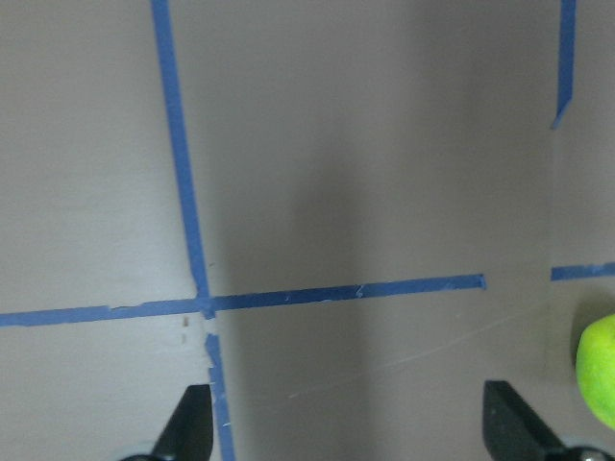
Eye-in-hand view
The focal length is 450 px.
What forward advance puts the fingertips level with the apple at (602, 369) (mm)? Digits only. 122
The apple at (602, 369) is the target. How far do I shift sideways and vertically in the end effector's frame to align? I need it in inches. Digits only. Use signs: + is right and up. (+6.9, -1.8)
